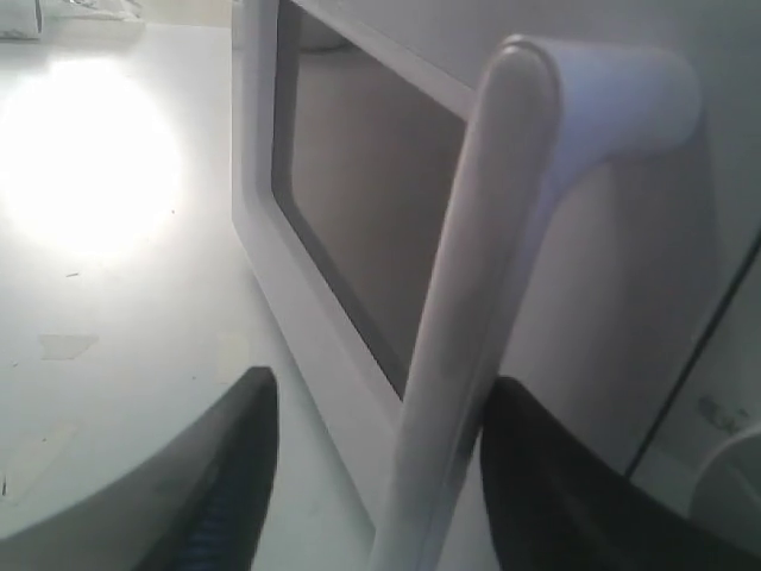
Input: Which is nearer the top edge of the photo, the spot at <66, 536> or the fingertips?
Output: the fingertips
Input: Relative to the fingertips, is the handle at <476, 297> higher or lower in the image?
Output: higher
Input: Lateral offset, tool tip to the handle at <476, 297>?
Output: 18 mm to the right
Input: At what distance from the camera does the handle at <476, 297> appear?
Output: 104 mm
